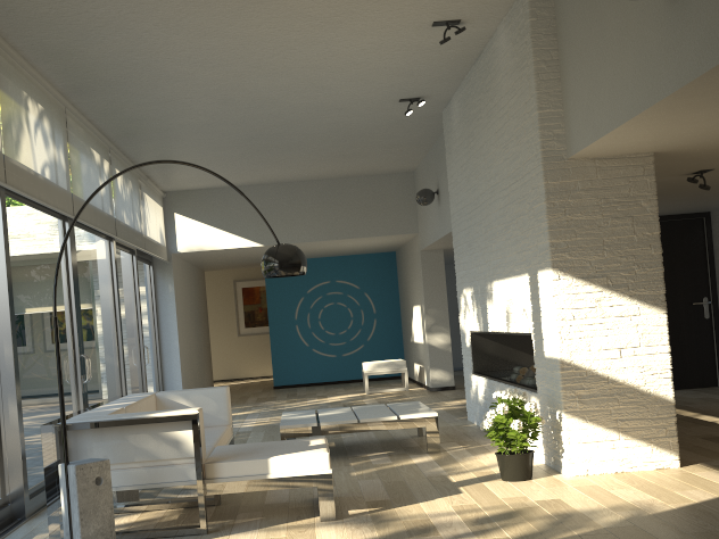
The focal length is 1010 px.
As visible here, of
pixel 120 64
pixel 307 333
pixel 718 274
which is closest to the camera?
pixel 120 64

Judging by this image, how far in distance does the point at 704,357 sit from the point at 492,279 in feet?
14.4

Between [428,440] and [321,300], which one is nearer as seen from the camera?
[428,440]

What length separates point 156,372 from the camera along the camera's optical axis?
1350 cm

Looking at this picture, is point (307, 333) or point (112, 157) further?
point (307, 333)

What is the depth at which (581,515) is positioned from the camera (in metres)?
5.07

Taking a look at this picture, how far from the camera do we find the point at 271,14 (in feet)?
21.2

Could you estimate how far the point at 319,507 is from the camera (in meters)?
5.73

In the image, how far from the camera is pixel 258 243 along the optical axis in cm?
1390

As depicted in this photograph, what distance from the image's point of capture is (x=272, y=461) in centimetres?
538

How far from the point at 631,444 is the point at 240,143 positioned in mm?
5922

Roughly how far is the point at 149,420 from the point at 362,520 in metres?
1.25

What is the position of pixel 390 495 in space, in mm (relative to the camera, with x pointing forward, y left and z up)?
(6041, -188, -1360)

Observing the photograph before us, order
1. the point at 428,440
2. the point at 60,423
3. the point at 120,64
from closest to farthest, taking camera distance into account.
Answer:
the point at 60,423 → the point at 120,64 → the point at 428,440

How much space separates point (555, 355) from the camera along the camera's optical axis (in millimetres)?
6323

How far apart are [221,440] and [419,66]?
11.4 ft

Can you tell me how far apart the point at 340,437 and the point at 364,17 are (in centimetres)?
411

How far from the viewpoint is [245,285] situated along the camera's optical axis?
2111cm

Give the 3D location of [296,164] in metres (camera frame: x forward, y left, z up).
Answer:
(12.50, 0.78, 1.30)

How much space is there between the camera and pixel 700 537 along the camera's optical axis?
4.45m

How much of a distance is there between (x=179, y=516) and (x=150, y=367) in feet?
24.3

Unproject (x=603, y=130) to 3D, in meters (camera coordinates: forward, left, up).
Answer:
(5.58, -1.32, 0.75)
